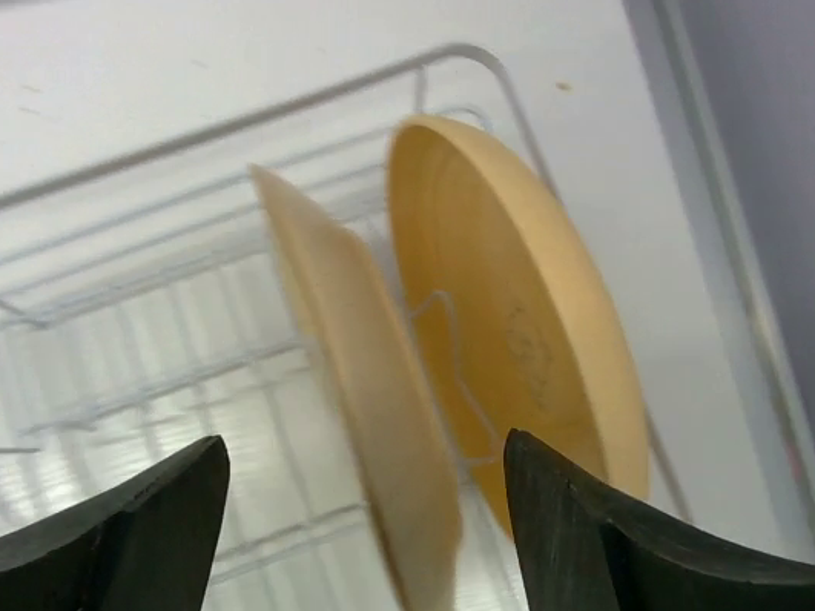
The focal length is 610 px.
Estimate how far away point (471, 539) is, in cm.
34.9
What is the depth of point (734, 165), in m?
0.40
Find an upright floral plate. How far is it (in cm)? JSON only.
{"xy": [353, 396], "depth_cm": 15.1}
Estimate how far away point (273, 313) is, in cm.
36.2
